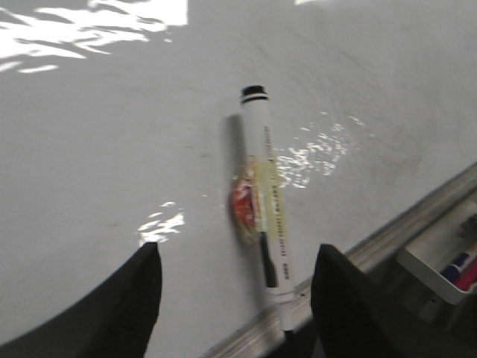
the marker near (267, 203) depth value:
18.9 centimeters
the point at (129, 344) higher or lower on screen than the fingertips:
lower
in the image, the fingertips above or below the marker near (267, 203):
below
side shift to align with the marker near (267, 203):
1.6 centimeters to the right
